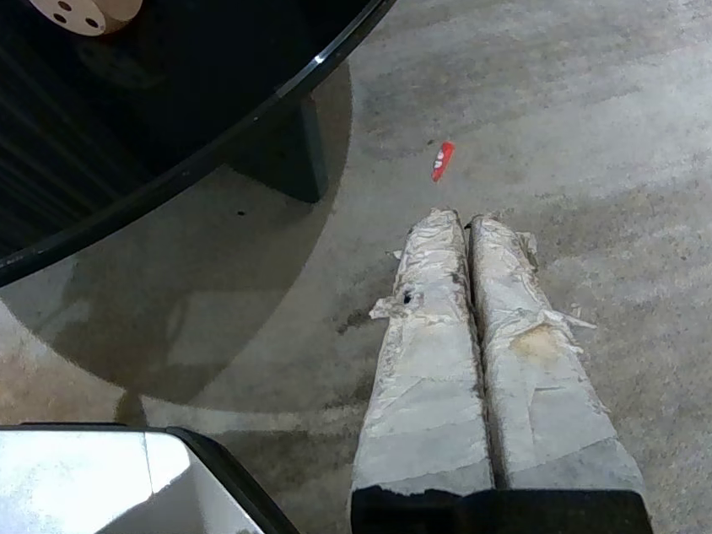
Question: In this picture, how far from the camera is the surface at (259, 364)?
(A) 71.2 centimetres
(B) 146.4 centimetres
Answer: A

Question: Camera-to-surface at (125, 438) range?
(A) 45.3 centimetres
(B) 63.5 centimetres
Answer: A

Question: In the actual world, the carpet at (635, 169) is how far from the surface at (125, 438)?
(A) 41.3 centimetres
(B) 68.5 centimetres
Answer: B

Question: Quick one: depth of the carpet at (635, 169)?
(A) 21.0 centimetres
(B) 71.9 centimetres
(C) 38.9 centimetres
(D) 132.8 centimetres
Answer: B

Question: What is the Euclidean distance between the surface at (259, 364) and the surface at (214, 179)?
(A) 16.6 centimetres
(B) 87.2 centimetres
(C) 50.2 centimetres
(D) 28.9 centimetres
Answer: D

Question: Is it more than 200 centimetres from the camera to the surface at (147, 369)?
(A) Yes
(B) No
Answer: B

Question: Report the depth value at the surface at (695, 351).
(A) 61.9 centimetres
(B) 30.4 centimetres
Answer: A

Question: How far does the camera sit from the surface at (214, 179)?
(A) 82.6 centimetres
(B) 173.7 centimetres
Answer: A

